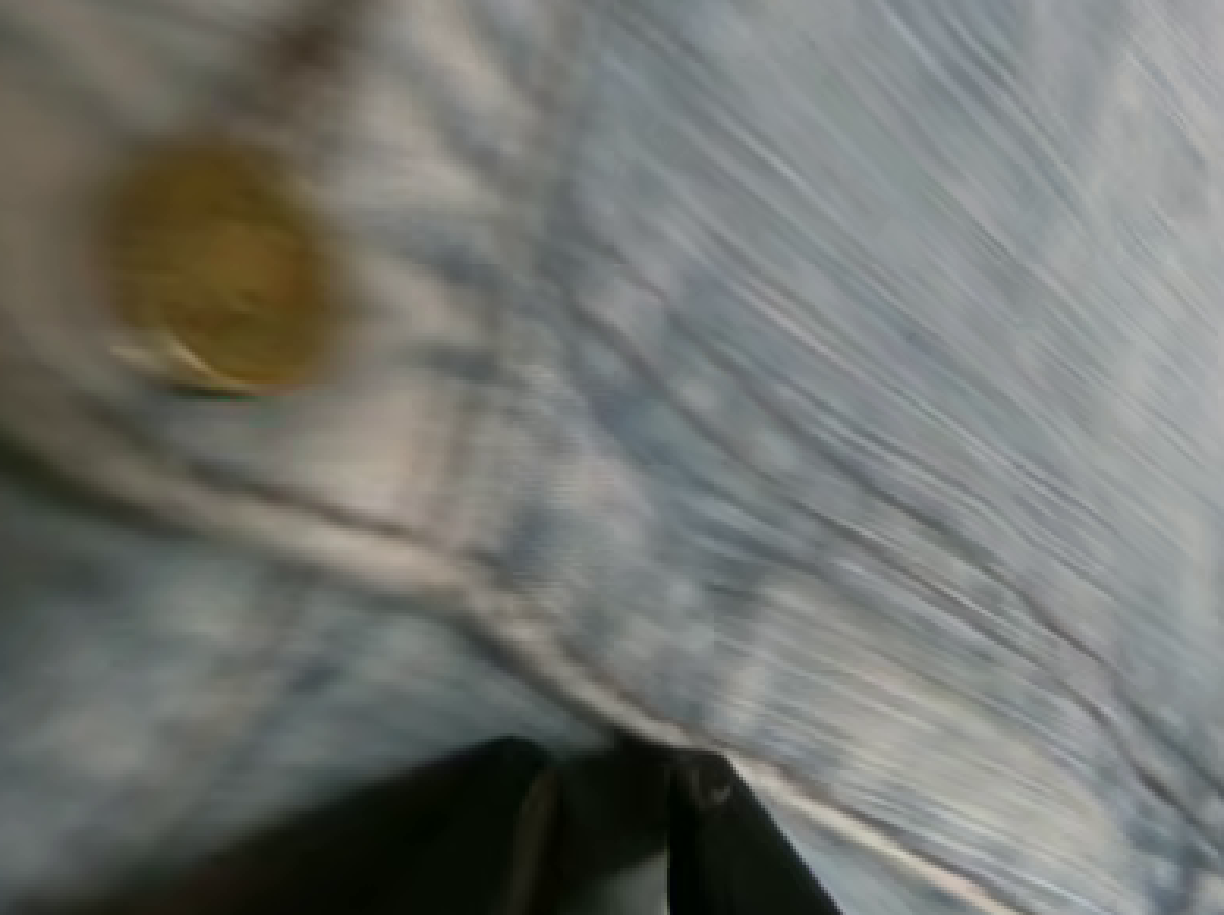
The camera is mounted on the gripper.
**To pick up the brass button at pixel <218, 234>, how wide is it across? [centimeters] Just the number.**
1.7

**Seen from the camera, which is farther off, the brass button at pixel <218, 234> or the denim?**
denim

